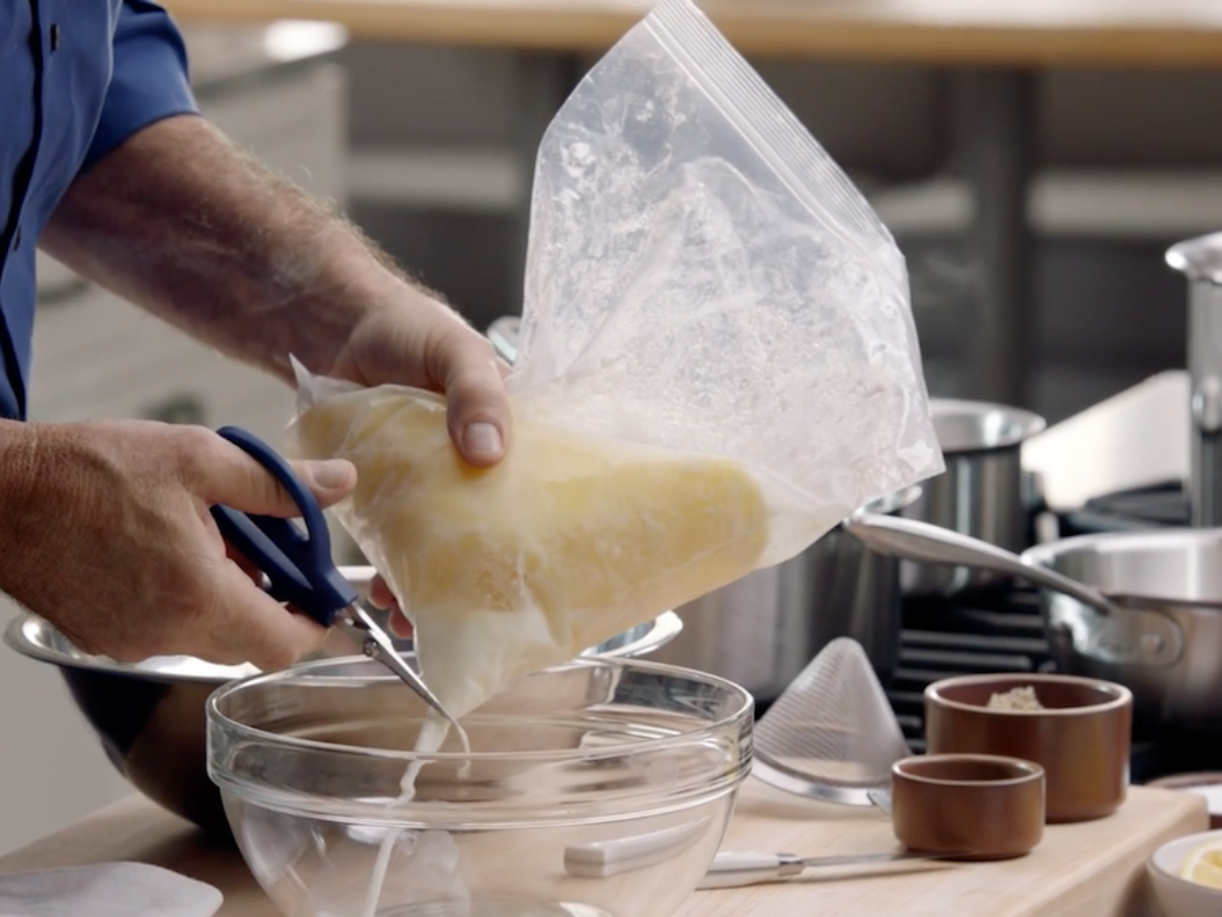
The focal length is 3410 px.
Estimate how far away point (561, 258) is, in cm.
148.5
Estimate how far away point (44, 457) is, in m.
1.384
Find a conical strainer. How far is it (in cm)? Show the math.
Location: (832, 732)
Edges: (821, 798), (847, 638)
Size in the image = √((847 - 821)² + (798 - 638)²) = 162 px
True size ≈ 7.9 cm
Distance = focal length × true size / size in the image = 3410 × 7.9 / 162 = 166.3 cm
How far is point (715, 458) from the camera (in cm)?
142.5
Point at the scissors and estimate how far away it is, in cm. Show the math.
Location: (308, 562)
Edges: (220, 430), (454, 725)
Size in the image = √((454 - 220)² + (725 - 430)²) = 377 px
True size ≈ 15.5 cm
Distance = focal length × true size / size in the image = 3410 × 15.5 / 377 = 140.2 cm
